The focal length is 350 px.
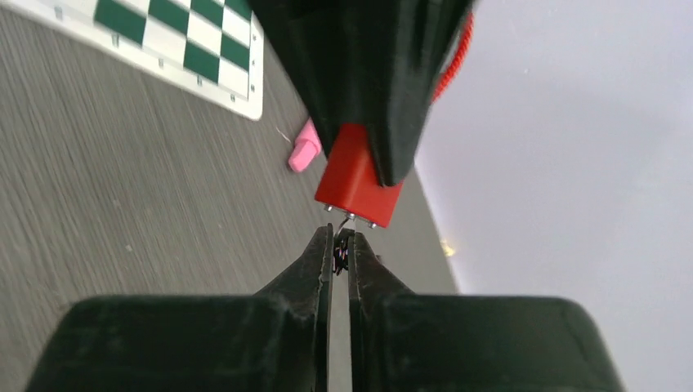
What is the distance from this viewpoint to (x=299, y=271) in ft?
0.313

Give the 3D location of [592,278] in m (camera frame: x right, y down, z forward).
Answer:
(0.406, 0.136, 0.584)

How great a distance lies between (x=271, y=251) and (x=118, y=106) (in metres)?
0.184

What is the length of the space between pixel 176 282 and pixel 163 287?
0.033ft

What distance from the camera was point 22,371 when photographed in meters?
0.197

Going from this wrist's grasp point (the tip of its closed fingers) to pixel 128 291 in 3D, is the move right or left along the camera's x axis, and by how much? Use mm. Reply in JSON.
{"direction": "left", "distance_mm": 153}

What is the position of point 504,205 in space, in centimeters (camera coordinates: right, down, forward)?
(28.2, 1.5, 63.6)

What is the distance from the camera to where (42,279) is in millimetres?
214

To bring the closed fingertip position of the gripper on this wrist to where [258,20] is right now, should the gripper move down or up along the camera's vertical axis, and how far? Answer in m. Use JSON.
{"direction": "up", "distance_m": 0.076}

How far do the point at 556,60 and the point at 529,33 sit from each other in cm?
6.3

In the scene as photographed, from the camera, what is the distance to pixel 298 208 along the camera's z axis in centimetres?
40.8

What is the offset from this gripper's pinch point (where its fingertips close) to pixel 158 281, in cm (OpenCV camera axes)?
(-14.1, 4.7, 11.7)

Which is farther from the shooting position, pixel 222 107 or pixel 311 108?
pixel 222 107

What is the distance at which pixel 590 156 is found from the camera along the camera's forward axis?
1.819ft

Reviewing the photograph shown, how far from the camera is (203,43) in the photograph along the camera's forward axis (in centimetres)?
36.1

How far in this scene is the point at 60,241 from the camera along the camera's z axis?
0.743 feet

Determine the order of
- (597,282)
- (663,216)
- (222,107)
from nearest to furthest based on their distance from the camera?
1. (222,107)
2. (663,216)
3. (597,282)

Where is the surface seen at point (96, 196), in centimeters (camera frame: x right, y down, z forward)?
(-17.9, -0.1, 24.9)

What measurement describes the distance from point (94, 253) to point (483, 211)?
59.6cm

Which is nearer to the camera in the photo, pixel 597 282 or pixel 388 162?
pixel 388 162

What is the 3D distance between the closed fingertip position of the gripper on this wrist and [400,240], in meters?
0.434

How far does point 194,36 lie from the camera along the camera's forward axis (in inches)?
13.93

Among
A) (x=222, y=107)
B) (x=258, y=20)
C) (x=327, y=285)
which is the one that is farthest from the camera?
(x=222, y=107)

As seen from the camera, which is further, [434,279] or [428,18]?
[434,279]

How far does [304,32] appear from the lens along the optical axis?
0.363 ft

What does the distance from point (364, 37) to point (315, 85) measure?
0.029m

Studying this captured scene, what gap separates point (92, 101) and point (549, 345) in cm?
32.5
